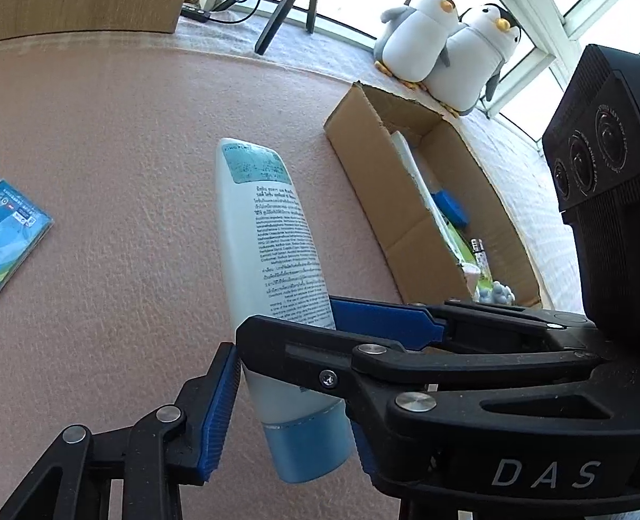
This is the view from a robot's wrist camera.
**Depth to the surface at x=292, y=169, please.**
roughly 269 mm

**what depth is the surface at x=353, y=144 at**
roughly 288 mm

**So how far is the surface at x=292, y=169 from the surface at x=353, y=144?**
roughly 65 mm

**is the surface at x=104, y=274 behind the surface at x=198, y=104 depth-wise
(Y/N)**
N

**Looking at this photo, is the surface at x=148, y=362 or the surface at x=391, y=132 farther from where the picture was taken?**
the surface at x=391, y=132

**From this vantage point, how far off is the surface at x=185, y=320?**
roughly 168 mm

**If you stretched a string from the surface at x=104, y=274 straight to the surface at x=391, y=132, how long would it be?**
roughly 339 mm

